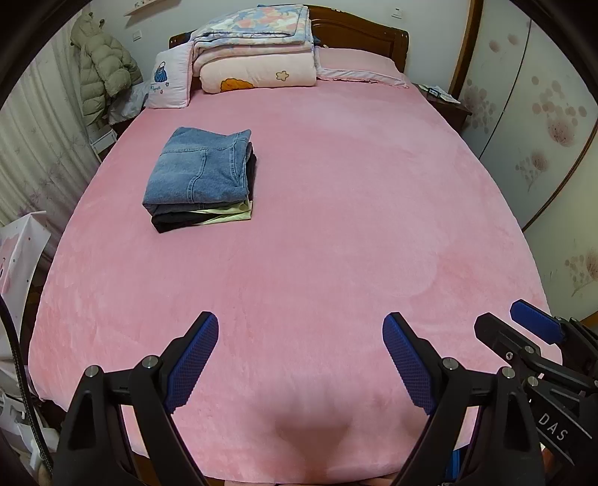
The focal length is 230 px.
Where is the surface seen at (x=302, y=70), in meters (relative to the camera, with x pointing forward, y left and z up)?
(0.906, -0.029, 0.938)

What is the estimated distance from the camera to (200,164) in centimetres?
47.2

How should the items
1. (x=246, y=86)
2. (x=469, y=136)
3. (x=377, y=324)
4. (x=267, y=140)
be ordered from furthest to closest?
(x=469, y=136) > (x=246, y=86) > (x=267, y=140) > (x=377, y=324)

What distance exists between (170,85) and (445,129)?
1.419m

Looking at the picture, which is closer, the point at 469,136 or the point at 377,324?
the point at 377,324

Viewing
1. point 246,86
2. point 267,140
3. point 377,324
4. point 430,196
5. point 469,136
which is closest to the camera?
point 377,324

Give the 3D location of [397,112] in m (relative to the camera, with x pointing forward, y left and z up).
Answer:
(0.878, -0.481, 0.680)

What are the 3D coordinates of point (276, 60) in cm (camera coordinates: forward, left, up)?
(84.9, 10.5, 97.4)

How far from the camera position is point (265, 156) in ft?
2.145

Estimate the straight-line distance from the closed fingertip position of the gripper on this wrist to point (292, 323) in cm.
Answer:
28.0

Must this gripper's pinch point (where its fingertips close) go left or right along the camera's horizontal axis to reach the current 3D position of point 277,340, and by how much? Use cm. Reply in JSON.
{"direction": "left", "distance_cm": 3.4}

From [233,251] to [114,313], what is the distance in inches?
12.98

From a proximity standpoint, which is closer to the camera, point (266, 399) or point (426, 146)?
point (266, 399)

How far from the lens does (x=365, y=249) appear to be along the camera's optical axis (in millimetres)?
477

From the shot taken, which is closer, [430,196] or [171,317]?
[171,317]

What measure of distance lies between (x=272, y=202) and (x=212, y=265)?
210 millimetres

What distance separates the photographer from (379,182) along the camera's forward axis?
598 mm

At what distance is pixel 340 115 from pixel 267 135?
34.3 centimetres

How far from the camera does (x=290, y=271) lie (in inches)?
17.74

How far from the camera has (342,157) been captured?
2.155ft

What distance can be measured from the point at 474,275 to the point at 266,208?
542 millimetres

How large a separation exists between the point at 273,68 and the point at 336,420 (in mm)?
1359

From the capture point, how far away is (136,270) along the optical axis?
1.499 ft

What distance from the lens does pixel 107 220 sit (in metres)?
0.542

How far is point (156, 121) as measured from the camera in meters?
0.862

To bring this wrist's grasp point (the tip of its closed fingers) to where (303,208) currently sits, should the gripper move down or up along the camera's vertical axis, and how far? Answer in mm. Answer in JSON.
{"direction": "up", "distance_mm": 143}

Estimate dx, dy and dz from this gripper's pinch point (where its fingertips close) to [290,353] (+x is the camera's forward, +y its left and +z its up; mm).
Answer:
(236, 10, -134)
